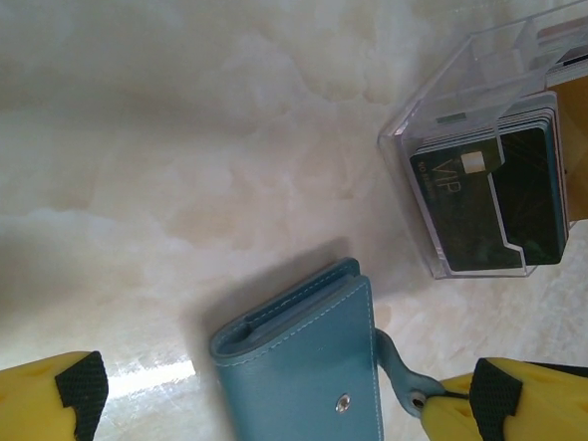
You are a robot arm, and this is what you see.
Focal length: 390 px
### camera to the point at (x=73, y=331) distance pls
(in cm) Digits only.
11.1

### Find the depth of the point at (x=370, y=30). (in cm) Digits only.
16.8

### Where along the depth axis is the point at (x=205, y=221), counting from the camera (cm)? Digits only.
13.4

